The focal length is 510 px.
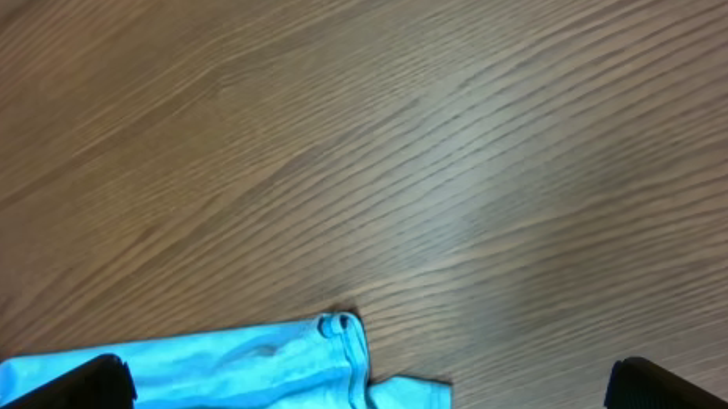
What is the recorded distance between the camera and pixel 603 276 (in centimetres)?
36.8

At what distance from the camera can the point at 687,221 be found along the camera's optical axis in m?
0.351

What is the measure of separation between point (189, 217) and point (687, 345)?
40.9cm

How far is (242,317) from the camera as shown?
449 millimetres

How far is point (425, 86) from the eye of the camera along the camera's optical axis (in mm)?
396

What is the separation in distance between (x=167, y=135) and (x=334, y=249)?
18.9cm

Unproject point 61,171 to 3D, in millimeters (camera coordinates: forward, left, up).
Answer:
(496, 294, 32)

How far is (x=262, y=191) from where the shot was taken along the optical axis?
0.438m

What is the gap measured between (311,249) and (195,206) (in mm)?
117

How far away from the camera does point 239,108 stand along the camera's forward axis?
1.446ft

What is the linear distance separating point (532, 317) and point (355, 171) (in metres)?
0.177

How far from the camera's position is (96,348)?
1.608 feet

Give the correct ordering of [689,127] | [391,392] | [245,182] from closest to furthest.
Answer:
[689,127]
[391,392]
[245,182]

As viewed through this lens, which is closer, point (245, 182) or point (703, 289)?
point (703, 289)

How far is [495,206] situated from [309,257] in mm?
157

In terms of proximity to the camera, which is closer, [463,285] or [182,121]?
[463,285]

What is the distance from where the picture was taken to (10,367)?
1.684ft

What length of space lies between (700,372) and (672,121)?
0.582 feet

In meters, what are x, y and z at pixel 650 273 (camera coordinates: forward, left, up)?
(0.359, -0.204, -0.049)

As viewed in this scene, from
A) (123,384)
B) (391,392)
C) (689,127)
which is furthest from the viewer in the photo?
(391,392)

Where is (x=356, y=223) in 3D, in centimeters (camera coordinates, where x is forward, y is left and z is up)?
(41.6, 0.6, -1.5)

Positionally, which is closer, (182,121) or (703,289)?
(703,289)

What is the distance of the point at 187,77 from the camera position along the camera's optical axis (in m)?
0.453
